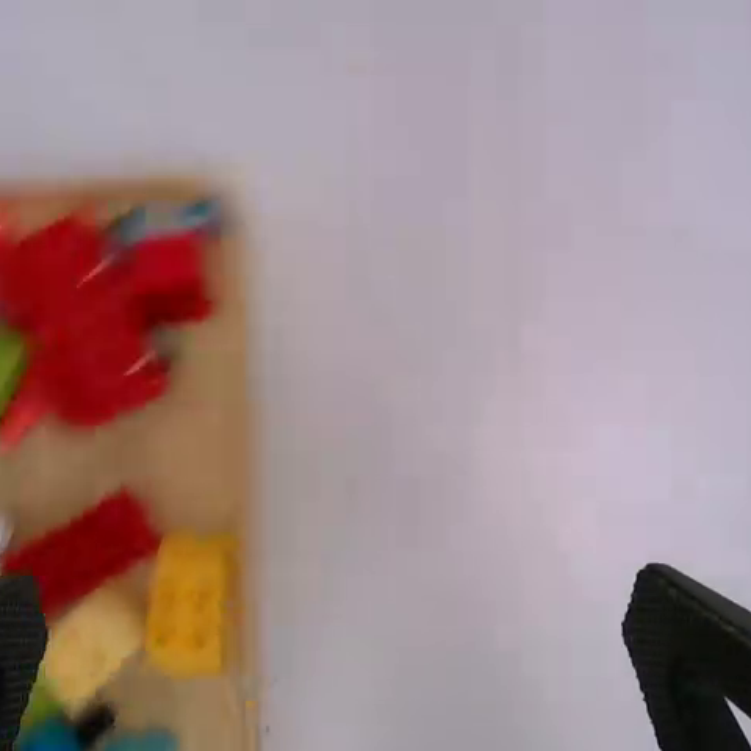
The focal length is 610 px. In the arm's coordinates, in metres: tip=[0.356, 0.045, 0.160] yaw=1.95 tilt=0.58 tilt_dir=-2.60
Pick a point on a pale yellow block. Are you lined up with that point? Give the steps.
Pale yellow block: pixel (99, 634)
Where the gripper would land: (382, 500)
Error right in the image ≈ -0.125 m
Error up in the image ≈ -0.057 m
Image right, in the arm's axes = (cos(yaw), sin(yaw)) = (cos(1.95), sin(1.95)) = (-0.370, 0.929)
Image up, in the arm's axes = (-sin(yaw), cos(yaw)) = (-0.929, -0.370)
Move = error right × image right + error up × image up = -0.125 × (-0.370, 0.929) + (-0.057) × (-0.929, -0.370) = (0.099, -0.095) m
Goal = tip + move = (0.356, 0.045) + (0.099, -0.095) = (0.455, -0.050) m
Distance to move = √(0.099² + (-0.095)²) = 0.137 m
Lined up (within 0.02 m)? 0.137 ≥ 0.02, so no
